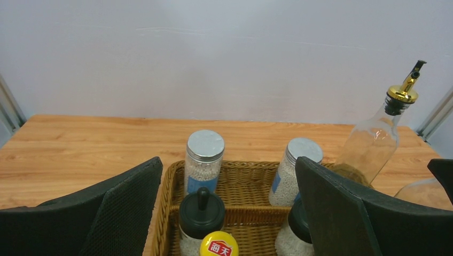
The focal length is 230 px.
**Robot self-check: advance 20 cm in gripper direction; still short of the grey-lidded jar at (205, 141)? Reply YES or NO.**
NO

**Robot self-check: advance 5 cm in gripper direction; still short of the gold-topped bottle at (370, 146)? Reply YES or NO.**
YES

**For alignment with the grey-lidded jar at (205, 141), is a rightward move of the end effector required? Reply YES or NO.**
NO

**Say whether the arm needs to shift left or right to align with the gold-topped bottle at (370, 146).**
right

